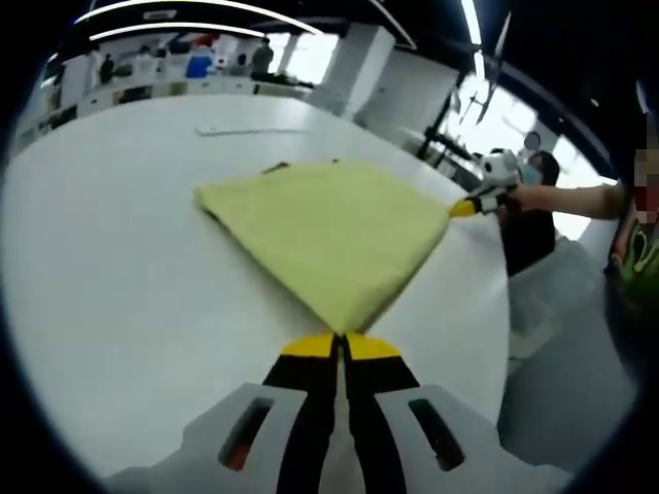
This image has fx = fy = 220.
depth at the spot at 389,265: 0.203 metres
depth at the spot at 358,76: 3.285 metres
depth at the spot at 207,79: 1.410 metres
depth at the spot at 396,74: 3.679 metres
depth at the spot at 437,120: 0.883 metres
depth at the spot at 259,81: 1.951 metres
